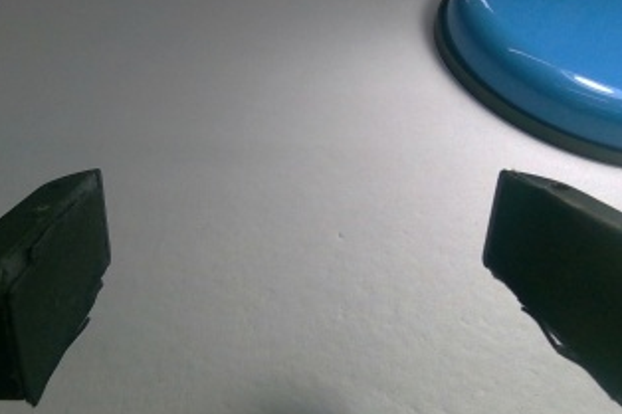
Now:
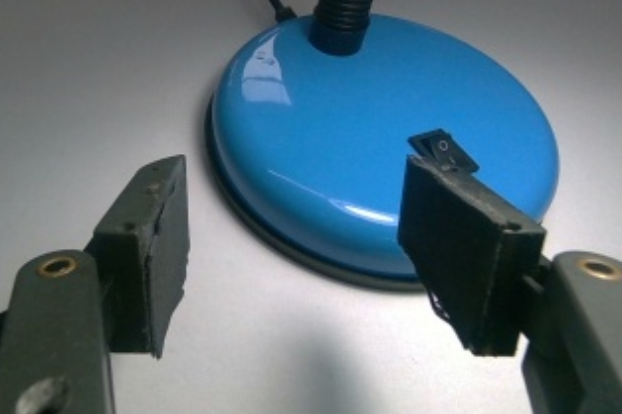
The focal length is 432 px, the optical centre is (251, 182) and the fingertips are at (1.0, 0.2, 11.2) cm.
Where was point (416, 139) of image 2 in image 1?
out of view
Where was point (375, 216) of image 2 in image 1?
[607, 90]
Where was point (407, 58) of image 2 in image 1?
out of view
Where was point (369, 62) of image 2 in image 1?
out of view
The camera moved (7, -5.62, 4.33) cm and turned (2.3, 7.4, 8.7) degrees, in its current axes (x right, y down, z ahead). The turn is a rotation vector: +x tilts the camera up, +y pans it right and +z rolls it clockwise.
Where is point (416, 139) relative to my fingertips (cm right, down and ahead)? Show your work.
Match in image 1: out of view, so can't triangulate
Depth by eye: about 15.5 cm
Right of the camera = (x - centre x) * depth / focal length = (416 - 251) * 15.5 / 432 = 5.9 cm
Down from the camera = (y - centre y) * depth / focal length = (139 - 182) * 15.5 / 432 = -1.5 cm
Offset = (right, down, depth) - fingertips = (5.9, -1.5, 15.5) - (1.0, 0.2, 11.2) = (4.9, -1.7, 4.3) cm
Between the fingers? no
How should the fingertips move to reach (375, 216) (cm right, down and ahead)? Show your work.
Match in image 1: (607, 90)
Lens distortion: small
Corrected for the turn = (607, 90) rotated by (-2.3, -7.4, -8.7) degrees = (505, 71)
Parallax in y = 71 - 216 = -145 px
Pixels from centre = 71 - 182 = -111 px
Depth = (focal length * move down - pixels from centre * move ahead) / parallax = (432 * (-5.62) - (-111) * 4.33) / (-145) = (-2427.84 - (-480.63)) / (-145) = -1947.21 / (-145) = 13.4 cm
Right of the camera = (x - centre x) * depth / focal length = (375 - 251) * 13.4 / 432 = 3.8 cm
Down from the camera = (y - centre y) * depth / focal length = (216 - 182) * 13.4 / 432 = 1.1 cm
Offset = (right, down, depth) - fingertips = (3.8, 1.1, 13.4) - (1.0, 0.2, 11.2) = (2.8, 0.9, 2.2) cm
Between the fingers? no
